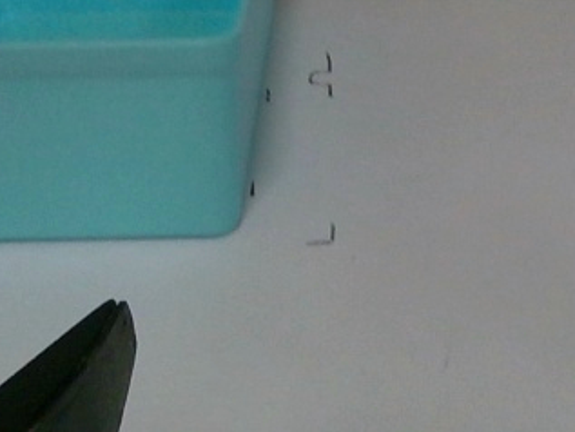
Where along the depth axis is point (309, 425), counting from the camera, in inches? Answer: 11.3 inches
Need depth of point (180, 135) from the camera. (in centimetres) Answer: 33.3 centimetres
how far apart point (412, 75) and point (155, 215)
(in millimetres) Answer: 244 millimetres
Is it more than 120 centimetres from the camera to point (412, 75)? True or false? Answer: false
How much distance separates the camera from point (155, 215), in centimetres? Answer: 36.7 centimetres
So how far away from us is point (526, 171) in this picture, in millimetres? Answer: 424 millimetres
